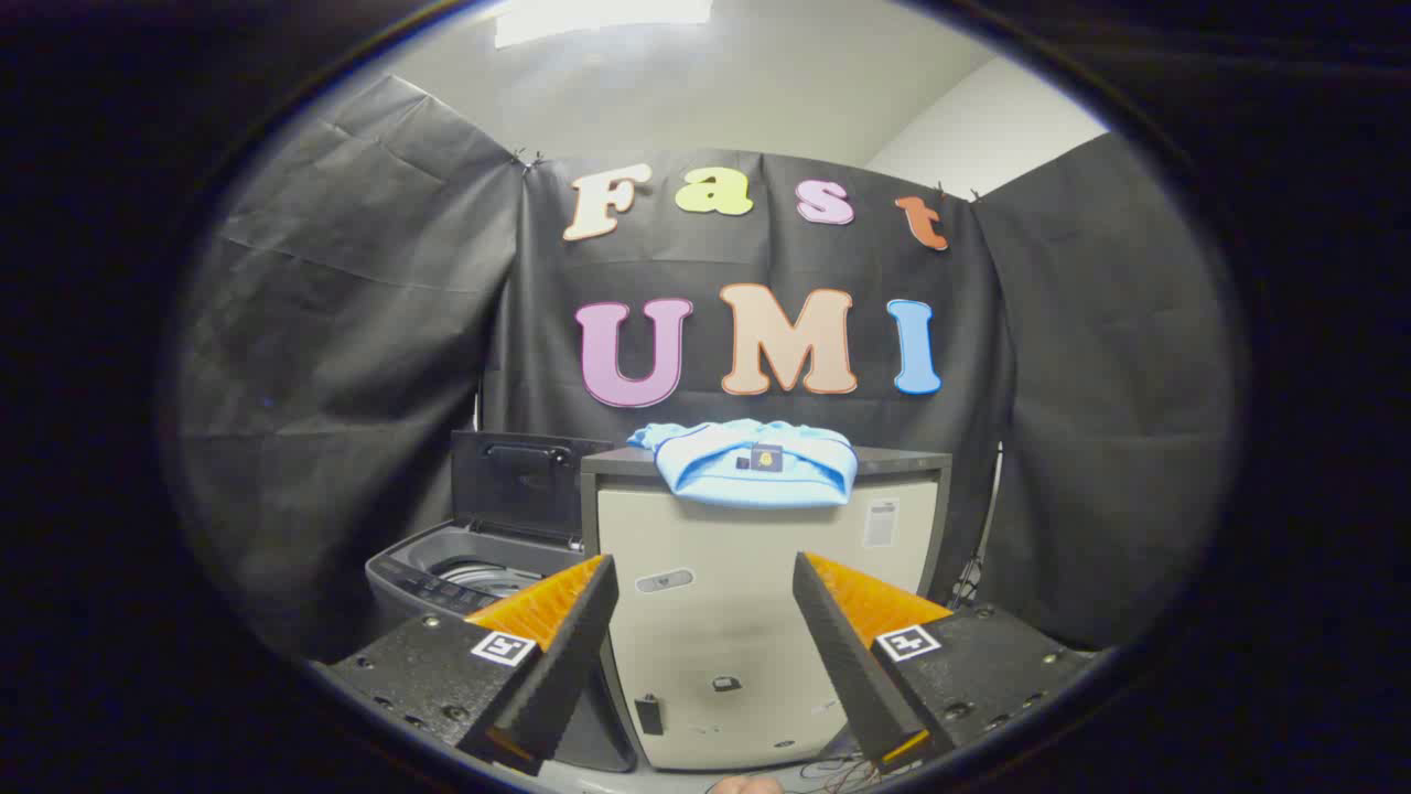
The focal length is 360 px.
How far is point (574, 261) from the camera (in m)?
0.833
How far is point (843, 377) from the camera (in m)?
0.861
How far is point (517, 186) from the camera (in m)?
0.778
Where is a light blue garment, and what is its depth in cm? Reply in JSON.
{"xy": [698, 450], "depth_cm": 29.7}
